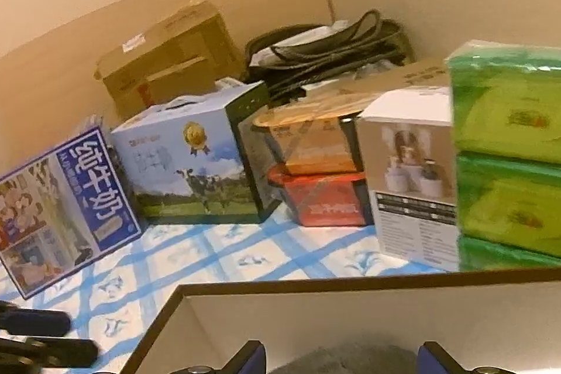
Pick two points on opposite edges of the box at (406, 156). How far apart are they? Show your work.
Real span ≈ 20.5 cm
Opposite edges: (401, 89), (415, 260)
Span in pixels = √((415 − 401)² + (260 − 89)²) = 172 px
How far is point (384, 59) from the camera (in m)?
1.164
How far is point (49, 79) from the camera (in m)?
1.161
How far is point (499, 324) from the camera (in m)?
0.327
